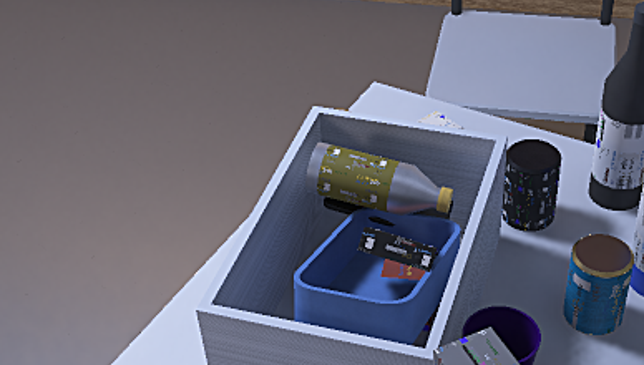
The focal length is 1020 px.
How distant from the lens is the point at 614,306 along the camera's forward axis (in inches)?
47.50

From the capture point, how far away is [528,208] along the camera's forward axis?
53.57 inches

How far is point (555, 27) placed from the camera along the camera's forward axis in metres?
2.581

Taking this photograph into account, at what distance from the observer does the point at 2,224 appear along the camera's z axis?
283.0 cm

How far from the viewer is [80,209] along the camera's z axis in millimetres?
2858

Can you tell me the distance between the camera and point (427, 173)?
53.14 inches

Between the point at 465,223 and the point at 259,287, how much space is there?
318mm

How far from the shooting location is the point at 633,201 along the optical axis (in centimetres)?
140.7

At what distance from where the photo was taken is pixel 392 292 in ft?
3.926

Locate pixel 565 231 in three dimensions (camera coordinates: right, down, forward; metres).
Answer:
(0.335, 0.067, 1.389)

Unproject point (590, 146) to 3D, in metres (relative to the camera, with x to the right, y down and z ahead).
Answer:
(0.405, -0.054, 1.527)
